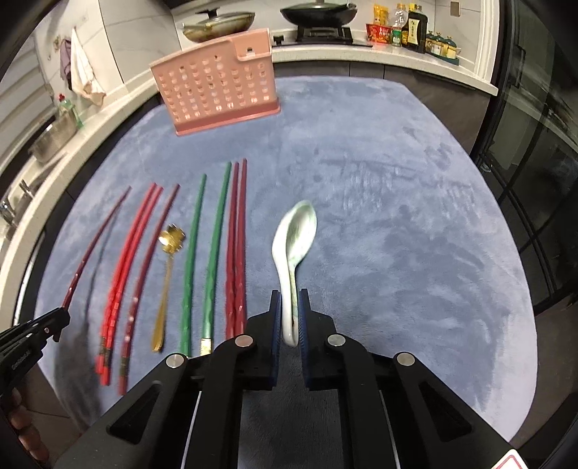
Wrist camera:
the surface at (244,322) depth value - 0.152 m.
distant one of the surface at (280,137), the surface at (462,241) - The surface at (280,137).
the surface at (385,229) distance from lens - 0.183 m.
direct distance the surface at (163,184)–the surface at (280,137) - 0.167 m.
